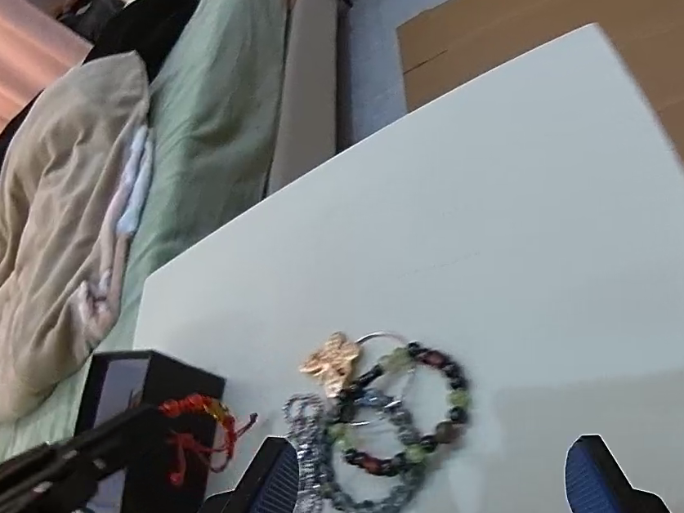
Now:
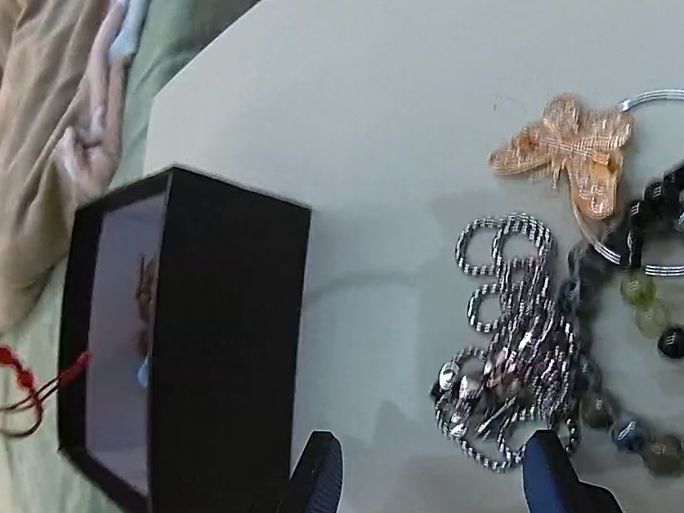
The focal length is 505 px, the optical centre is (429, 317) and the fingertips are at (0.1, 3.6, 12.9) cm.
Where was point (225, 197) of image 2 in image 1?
[180, 372]
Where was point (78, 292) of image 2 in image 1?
[90, 405]
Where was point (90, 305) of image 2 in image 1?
[94, 419]
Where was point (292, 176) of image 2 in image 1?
[220, 360]
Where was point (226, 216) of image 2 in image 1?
[179, 382]
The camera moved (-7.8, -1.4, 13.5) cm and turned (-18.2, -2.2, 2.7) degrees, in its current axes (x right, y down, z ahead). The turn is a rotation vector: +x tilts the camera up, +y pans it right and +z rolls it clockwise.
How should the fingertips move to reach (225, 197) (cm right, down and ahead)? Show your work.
In image 1: (180, 372)
Lens distortion: too large to triangulate
Depth ~ 14.4 cm
Right of the camera ~ -6.3 cm
Down from the camera ~ -3.7 cm
Offset = (right, down, depth) - fingertips = (-6.3, -3.7, 14.4) - (0.1, 3.6, 12.9) = (-6.4, -7.3, 1.5) cm
Is that point where the fingertips would close? no
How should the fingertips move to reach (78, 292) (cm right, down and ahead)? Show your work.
In image 1: (90, 405)
Lens distortion: too large to triangulate
Depth ~ 18.8 cm
Right of the camera ~ -15.8 cm
Down from the camera ~ -1.1 cm
Offset = (right, down, depth) - fingertips = (-15.8, -1.1, 18.8) - (0.1, 3.6, 12.9) = (-15.9, -4.7, 5.9) cm
Is that point where the fingertips would close? no
